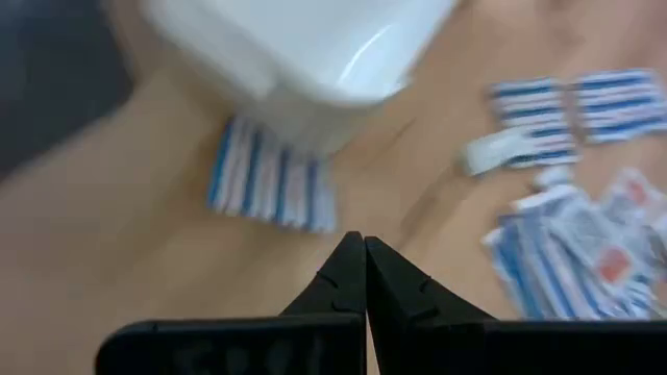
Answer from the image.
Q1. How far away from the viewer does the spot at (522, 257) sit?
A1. 20.6 centimetres

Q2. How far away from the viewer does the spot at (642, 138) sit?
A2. 27.0 centimetres

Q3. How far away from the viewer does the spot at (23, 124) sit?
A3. 14.0 centimetres

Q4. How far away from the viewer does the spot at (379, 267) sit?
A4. 8.2 centimetres

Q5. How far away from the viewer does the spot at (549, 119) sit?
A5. 24.5 centimetres

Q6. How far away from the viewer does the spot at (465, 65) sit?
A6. 24.1 centimetres

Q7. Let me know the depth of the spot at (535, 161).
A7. 23.2 centimetres

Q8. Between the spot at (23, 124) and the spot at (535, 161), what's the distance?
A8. 28.4 centimetres

